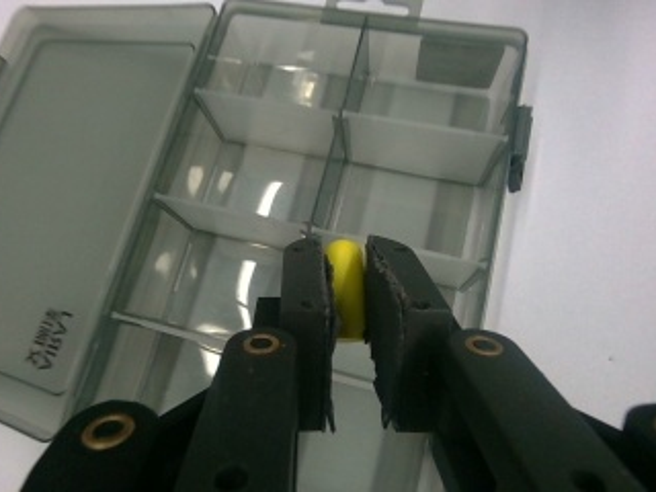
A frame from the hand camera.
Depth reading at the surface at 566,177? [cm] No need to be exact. 21 cm
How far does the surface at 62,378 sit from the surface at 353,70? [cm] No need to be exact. 17 cm
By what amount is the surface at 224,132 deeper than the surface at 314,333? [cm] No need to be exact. 14 cm
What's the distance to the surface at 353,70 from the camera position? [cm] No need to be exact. 18 cm
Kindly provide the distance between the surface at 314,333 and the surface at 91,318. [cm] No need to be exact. 15 cm
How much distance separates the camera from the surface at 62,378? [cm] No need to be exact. 18 cm
